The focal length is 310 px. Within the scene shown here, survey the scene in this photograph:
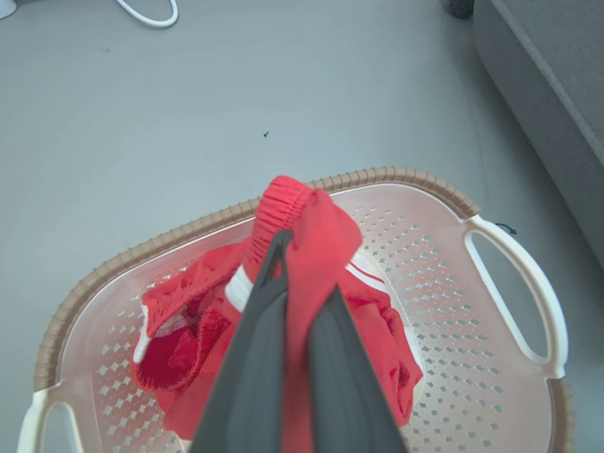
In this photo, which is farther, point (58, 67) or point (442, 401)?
point (58, 67)

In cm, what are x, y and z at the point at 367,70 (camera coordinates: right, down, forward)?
(9.4, -22.4, 43.0)

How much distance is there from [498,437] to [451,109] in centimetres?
39.0

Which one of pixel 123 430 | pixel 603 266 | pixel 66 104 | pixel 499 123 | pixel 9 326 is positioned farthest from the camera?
pixel 499 123

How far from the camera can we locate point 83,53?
0.388 meters

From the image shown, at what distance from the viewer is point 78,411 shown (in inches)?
6.98

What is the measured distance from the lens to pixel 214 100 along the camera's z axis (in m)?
0.389

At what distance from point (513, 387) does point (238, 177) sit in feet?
1.047

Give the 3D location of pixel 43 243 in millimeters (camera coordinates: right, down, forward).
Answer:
(-273, 19, 318)

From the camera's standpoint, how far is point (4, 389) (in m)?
0.278

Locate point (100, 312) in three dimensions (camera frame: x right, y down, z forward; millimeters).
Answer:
(-123, 53, 187)

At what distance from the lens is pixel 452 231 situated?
0.224 m

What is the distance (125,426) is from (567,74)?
0.486 meters

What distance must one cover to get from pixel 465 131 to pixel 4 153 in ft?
1.901

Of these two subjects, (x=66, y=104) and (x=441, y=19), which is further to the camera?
(x=441, y=19)

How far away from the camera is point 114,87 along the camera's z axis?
14.89 inches

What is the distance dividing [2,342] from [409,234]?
398mm

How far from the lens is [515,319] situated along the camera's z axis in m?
0.349

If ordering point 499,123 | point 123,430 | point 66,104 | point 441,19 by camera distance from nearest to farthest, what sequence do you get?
point 123,430
point 66,104
point 499,123
point 441,19

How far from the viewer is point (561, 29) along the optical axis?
0.910 feet

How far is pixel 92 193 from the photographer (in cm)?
33.9

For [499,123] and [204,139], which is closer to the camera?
[204,139]

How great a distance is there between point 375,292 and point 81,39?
0.493m
